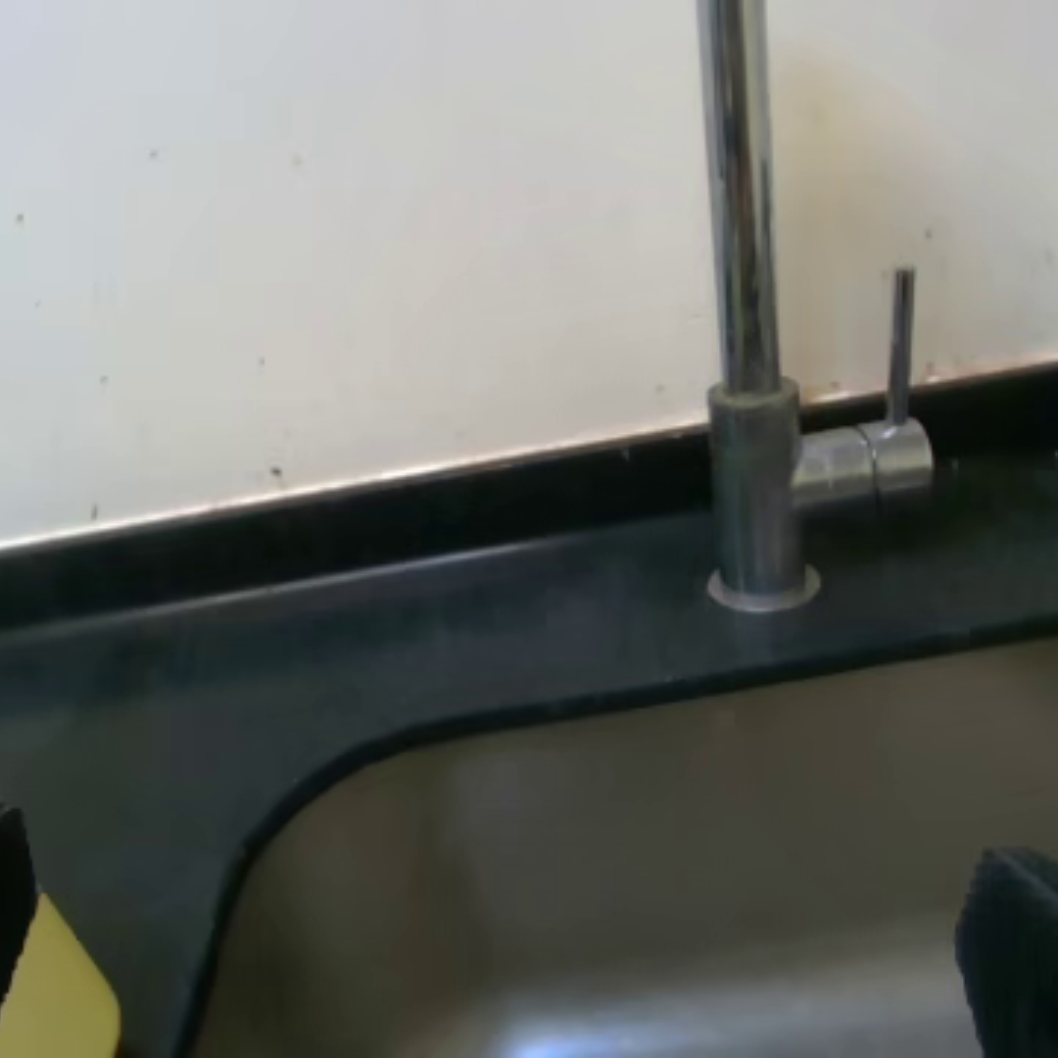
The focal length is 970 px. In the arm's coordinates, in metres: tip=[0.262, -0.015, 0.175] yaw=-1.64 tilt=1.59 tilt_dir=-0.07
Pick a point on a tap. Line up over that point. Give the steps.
Tap: pixel (739, 295)
Where the gripper would land: below the image
Gap right in the image: about 0.084 m
Gap up in the image: about 0.307 m
Image right, in the arm's axes = (cos(yaw), sin(yaw)) = (cos(-1.64), sin(-1.64)) = (-0.069, -0.998)
Image up, in the arm's axes = (-sin(yaw), cos(yaw)) = (0.998, -0.069)
Move = gap right * image right + gap up * image up = 0.084 * (-0.069, -0.998) + 0.307 * (0.998, -0.069) = (0.301, -0.105) m
Goal = tip + move = (0.262, -0.015) + (0.301, -0.105) = (0.563, -0.120) m
Distance to move = sqrt(0.301^2 + (-0.105)^2) = 0.319 m
Lined up before moving (within 0.02 m)? 0.319 >= 0.02, so no
